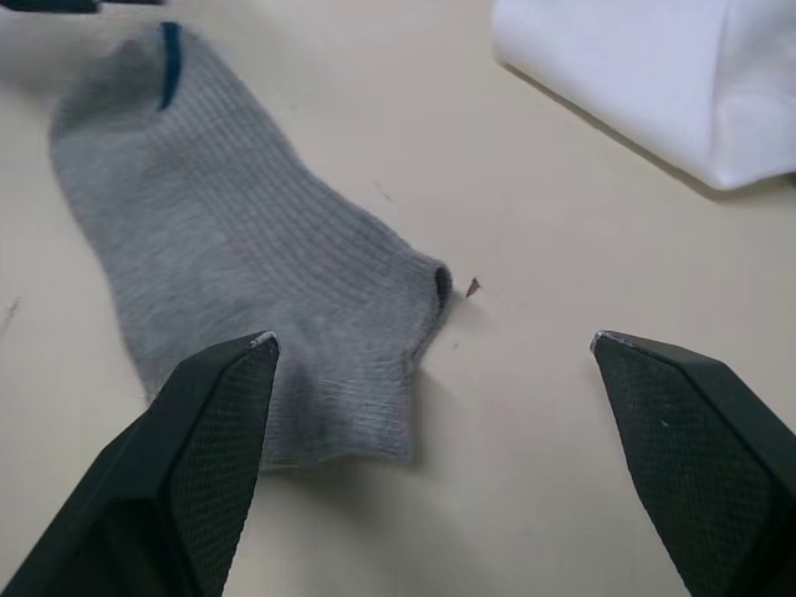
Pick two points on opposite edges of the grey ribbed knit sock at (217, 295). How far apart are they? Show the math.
Physical span ≈ 7.8 cm
Edges: (141, 378), (322, 183)
Span in pixels = √((322 - 141)² + (378 - 183)²) = 266 px
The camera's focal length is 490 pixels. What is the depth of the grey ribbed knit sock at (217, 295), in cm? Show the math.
Depth = focal length × physical span / span in pixels = 490 × 7.8 / 266 = 14.4 cm
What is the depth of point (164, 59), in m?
0.200
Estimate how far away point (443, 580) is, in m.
0.099
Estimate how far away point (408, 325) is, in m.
0.128
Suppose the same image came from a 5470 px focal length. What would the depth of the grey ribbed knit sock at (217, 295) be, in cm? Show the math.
Depth = focal length × physical span / span in pixels = 5470 × 7.8 / 266 = 160.4 cm
